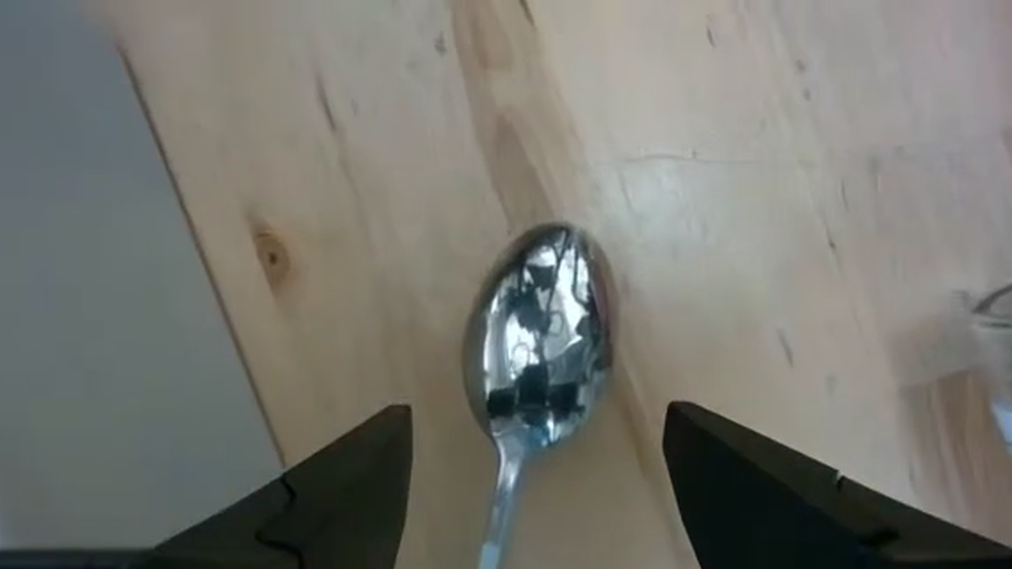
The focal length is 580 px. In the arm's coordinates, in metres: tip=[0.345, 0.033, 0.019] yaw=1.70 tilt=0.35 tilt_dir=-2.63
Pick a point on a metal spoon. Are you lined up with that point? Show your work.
Metal spoon: pixel (536, 345)
Spot straight below the gripper: (544, 409)
Gap right in the image ~ -0.001 m
Gap up in the image ~ 0.014 m
Image right, in the arm's axes = (cos(yaw), sin(yaw)) = (cos(1.70), sin(1.70)) = (-0.129, 0.992)
Image up, in the arm's axes = (-sin(yaw), cos(yaw)) = (-0.992, -0.129)
Move = gap right * image right + gap up * image up = -0.001 * (-0.129, 0.992) + 0.014 * (-0.992, -0.129) = (-0.014, -0.003) m
Target = tip + move = (0.345, 0.033) + (-0.014, -0.003) = (0.331, 0.030) m
Distance to move = sqrt((-0.014)**2 + (-0.003)**2) = 0.014 m
Lined up (within 0.02 m)? 0.014 < 0.02, so yes
